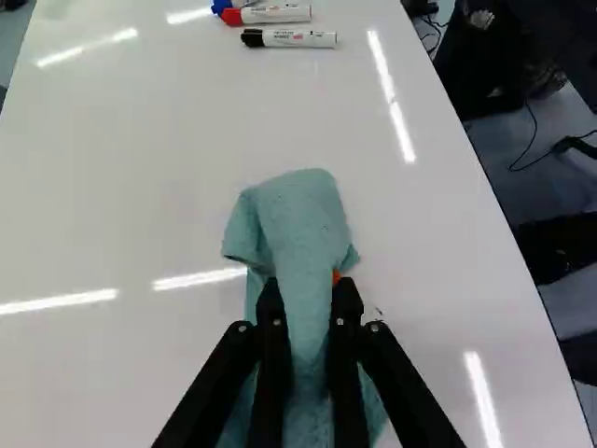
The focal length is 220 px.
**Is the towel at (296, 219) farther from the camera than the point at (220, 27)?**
No

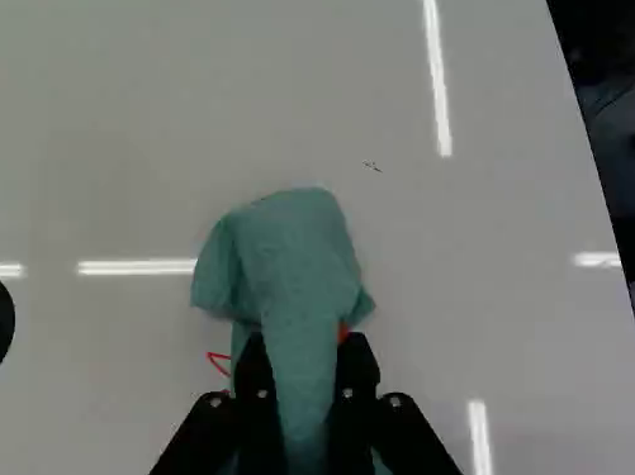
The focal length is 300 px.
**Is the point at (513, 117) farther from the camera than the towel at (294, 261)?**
Yes

